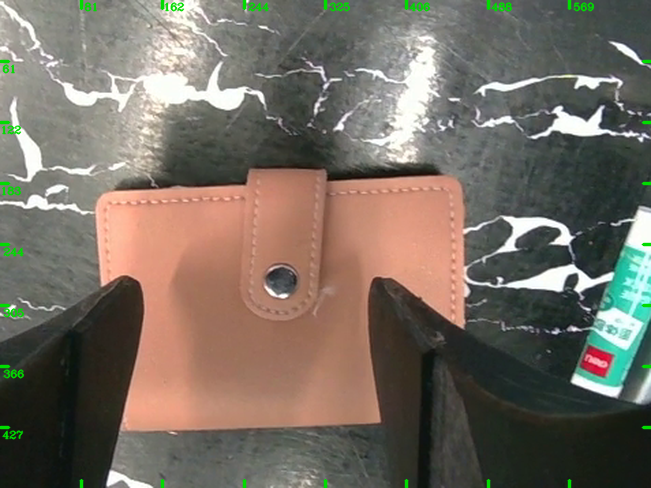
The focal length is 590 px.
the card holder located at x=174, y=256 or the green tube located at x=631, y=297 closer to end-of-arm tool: card holder
